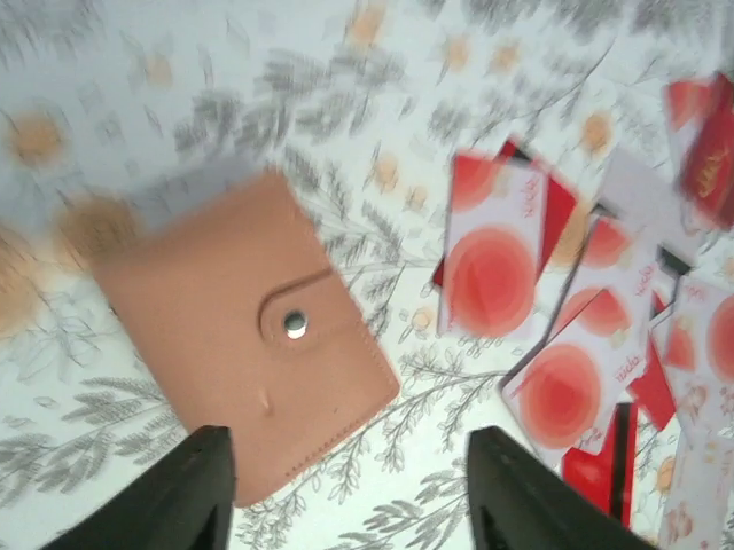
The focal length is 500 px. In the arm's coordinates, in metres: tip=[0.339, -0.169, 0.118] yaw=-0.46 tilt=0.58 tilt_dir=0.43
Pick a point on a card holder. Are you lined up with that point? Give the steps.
Card holder: pixel (234, 306)
Spot straight below the gripper: (254, 367)
Error right in the picture ≈ -0.008 m
Error up in the picture ≈ 0.023 m
Picture right, in the arm's axes = (cos(yaw), sin(yaw)) = (cos(-0.46), sin(-0.46)) = (0.896, -0.444)
Picture up, in the arm's axes = (-sin(yaw), cos(yaw)) = (0.444, 0.896)
Move = error right × picture right + error up × picture up = -0.008 × (0.896, -0.444) + 0.023 × (0.444, 0.896) = (0.003, 0.024) m
New position = tip + move = (0.339, -0.169) + (0.003, 0.024) = (0.342, -0.145) m
Distance to move = √(0.003² + 0.024²) = 0.024 m
Lined up (within 0.02 m)? 0.024 ≥ 0.02, so no
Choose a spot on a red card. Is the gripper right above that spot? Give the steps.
Red card: pixel (561, 201)
Spot straight below the gripper: (254, 367)
Error right in the picture ≈ 0.163 m
Error up in the picture ≈ 0.071 m
Picture right, in the arm's axes = (cos(yaw), sin(yaw)) = (cos(-0.46), sin(-0.46)) = (0.896, -0.444)
Picture up, in the arm's axes = (-sin(yaw), cos(yaw)) = (0.444, 0.896)
Move = error right × picture right + error up × picture up = 0.163 × (0.896, -0.444) + 0.071 × (0.444, 0.896) = (0.178, -0.009) m
New position = tip + move = (0.339, -0.169) + (0.178, -0.009) = (0.517, -0.178) m
Distance to move = √(0.178² + (-0.009)²) = 0.178 m
Lined up (within 0.02 m)? 0.178 ≥ 0.02, so no
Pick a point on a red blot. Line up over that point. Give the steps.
Red blot: pixel (491, 268)
Spot straight below the gripper: (254, 367)
Error right in the picture ≈ 0.118 m
Error up in the picture ≈ 0.036 m
Picture right, in the arm's axes = (cos(yaw), sin(yaw)) = (cos(-0.46), sin(-0.46)) = (0.896, -0.444)
Picture up, in the arm's axes = (-sin(yaw), cos(yaw)) = (0.444, 0.896)
Move = error right × picture right + error up × picture up = 0.118 × (0.896, -0.444) + 0.036 × (0.444, 0.896) = (0.122, -0.020) m
New position = tip + move = (0.339, -0.169) + (0.122, -0.020) = (0.461, -0.189) m
Distance to move = √(0.122² + (-0.020)²) = 0.124 m
Already lined up (within 0.02 m)? 0.124 ≥ 0.02, so no
